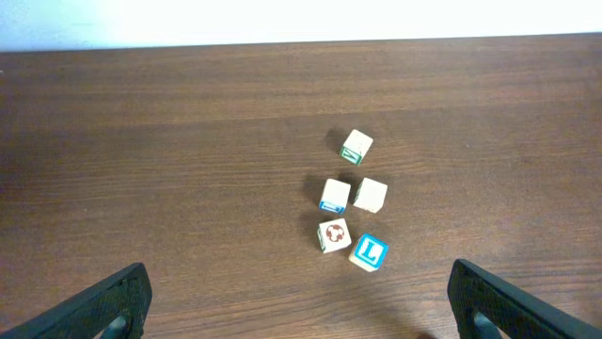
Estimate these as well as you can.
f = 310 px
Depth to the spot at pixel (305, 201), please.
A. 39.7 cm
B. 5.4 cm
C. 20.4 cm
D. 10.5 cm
A.
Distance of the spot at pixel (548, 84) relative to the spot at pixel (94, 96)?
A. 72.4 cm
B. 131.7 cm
A.
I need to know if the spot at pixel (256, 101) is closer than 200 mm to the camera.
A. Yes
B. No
B.
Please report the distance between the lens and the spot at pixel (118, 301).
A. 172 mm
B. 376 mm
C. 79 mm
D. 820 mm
C.
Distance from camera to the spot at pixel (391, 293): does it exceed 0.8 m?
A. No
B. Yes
A.
